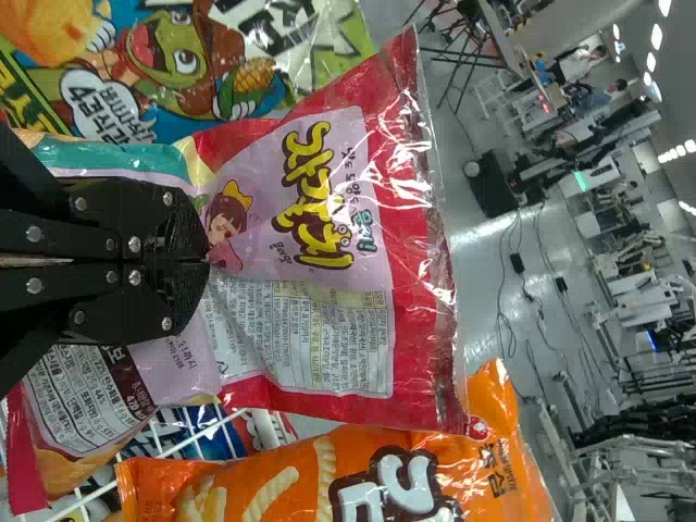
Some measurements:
Q1. Tell me how far it is between the point at x=470, y=201 and the point at x=563, y=405. (in feet) Answer in a sentence.
A1. Taking depth into account, the point at x=470, y=201 and the point at x=563, y=405 are 7 ft apart.

Q2. depth from camera for the point at x=551, y=81
(in feet) Answer in a sentence.
A2. The distance from the camera to the point at x=551, y=81 comes out to 18 ft.

Q3. Depth reading at the point at x=563, y=405? (in feet) Answer in a sentence.
A3. The camera sees the point at x=563, y=405 at a depth of 13 ft.

Q4. So how far away from us is the point at x=525, y=385 in this picture? (in feet) Answer in a sentence.
A4. The point at x=525, y=385 lies at roughly 12 ft from the camera.

Q5. the point at x=456, y=85 further from lens than the point at x=493, y=290
A5. yes

Q6. What is the depth value of the point at x=470, y=201? (in feet) Answer in a sentence.
A6. Measured from the camera, the point at x=470, y=201 is 13 ft away.

Q7. what is distance of the point at x=560, y=382 to the camera
(in feet) Answer in a sentence.
A7. The z-distance from the camera to the point at x=560, y=382 is 13 ft.

